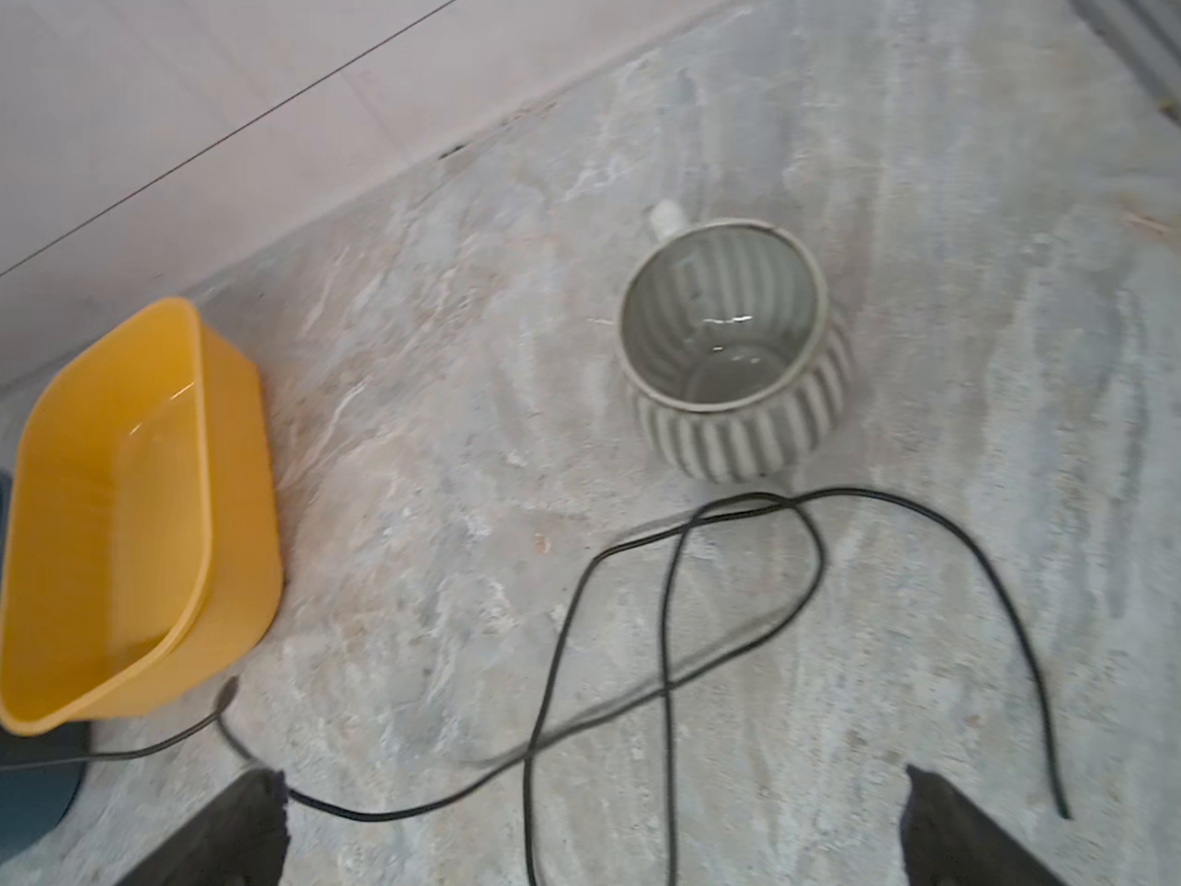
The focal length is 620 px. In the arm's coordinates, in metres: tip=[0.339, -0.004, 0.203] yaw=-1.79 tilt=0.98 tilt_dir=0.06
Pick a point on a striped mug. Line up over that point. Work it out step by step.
Striped mug: at (689, 311)
Going straight down, the gripper lands at: (755, 789)
Offset right in the image ≈ 0.001 m
Offset up in the image ≈ 0.183 m
Image right, in the arm's axes = (cos(yaw), sin(yaw)) = (cos(-1.79), sin(-1.79)) = (-0.217, -0.976)
Image up, in the arm's axes = (-sin(yaw), cos(yaw)) = (0.976, -0.217)
Move = offset right * image right + offset up * image up = 0.001 * (-0.217, -0.976) + 0.183 * (0.976, -0.217) = (0.178, -0.041) m
New position = tip + move = (0.339, -0.004) + (0.178, -0.041) = (0.517, -0.045) m
Distance to move = sqrt(0.178^2 + (-0.041)^2) = 0.183 m
Lined up already (within 0.02 m)? 0.183 >= 0.02, so no
